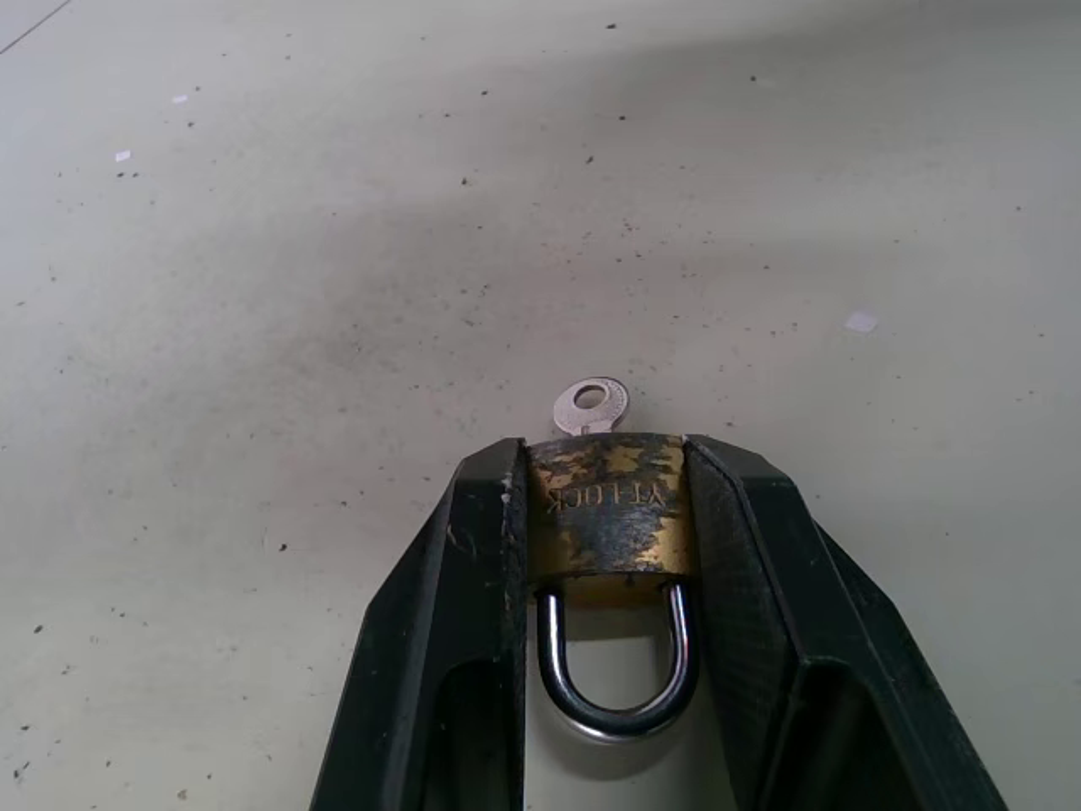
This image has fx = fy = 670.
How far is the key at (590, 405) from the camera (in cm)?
11.2
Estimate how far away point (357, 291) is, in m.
0.141
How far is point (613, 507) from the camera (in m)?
0.090
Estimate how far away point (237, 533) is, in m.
0.110
